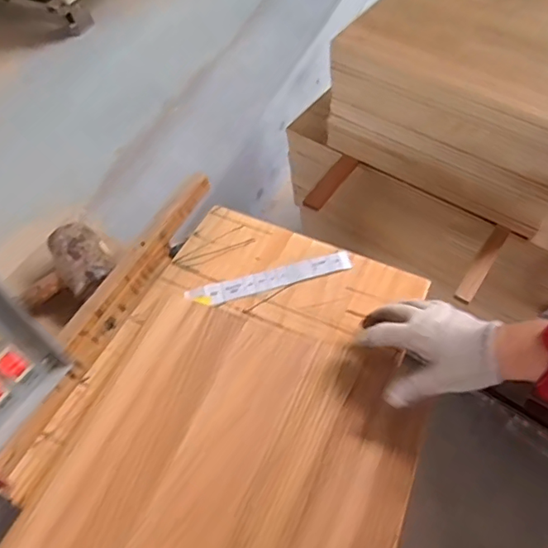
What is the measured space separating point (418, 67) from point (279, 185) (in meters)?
0.863

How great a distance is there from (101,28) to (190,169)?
63.9 centimetres

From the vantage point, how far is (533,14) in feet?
2.565

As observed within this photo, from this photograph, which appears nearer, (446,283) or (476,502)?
(446,283)

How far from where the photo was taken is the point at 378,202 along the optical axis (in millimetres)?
990

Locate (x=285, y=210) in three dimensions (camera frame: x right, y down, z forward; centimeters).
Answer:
(4.4, -20.6, 163.2)

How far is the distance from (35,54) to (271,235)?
57.20 inches

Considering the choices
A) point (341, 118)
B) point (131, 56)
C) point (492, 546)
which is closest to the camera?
point (341, 118)

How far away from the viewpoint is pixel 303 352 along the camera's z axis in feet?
1.843

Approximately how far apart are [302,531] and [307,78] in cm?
152.3

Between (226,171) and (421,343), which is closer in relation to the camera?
(421,343)

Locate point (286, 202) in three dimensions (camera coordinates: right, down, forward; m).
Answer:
(0.046, -0.228, 1.615)

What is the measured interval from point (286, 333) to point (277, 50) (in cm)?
130.5

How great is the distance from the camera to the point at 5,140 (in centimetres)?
164.8

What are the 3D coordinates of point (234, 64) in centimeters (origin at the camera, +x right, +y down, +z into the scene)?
(-11.0, -62.1, 151.1)

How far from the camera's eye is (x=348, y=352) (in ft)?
1.816

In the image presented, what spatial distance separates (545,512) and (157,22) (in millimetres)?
1919

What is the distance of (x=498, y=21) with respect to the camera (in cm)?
77.2

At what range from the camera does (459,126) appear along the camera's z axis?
2.438ft

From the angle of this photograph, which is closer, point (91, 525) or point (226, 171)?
point (91, 525)

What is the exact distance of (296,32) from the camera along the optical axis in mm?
1684

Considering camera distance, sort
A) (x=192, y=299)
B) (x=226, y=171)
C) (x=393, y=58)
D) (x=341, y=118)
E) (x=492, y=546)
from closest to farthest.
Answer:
1. (x=192, y=299)
2. (x=393, y=58)
3. (x=341, y=118)
4. (x=492, y=546)
5. (x=226, y=171)

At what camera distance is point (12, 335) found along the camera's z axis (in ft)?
1.116
